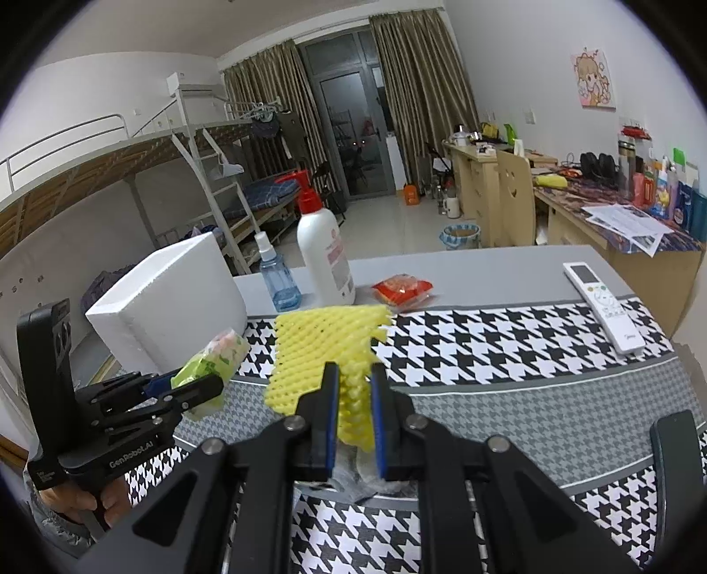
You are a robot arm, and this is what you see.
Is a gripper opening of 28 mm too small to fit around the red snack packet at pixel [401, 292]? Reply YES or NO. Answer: YES
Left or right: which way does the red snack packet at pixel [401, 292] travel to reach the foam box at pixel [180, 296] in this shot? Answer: left
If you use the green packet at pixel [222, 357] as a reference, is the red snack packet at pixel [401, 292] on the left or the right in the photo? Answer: right
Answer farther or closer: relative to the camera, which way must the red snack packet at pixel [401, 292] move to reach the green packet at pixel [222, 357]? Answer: closer
